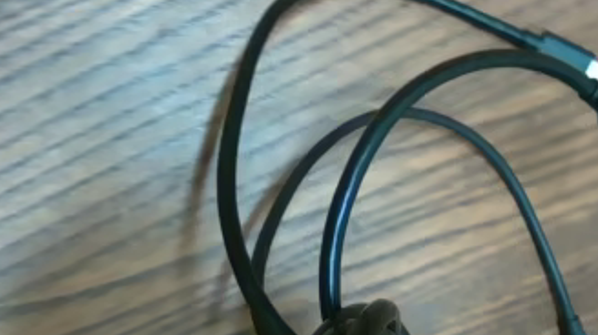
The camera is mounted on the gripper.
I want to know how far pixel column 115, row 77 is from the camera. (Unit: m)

0.197 meters

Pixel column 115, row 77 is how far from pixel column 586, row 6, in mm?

183 millimeters

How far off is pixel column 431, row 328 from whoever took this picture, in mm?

216 millimeters

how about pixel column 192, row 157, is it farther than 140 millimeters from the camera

yep

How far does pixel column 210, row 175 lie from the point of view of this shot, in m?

0.202 meters

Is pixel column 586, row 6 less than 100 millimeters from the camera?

nope

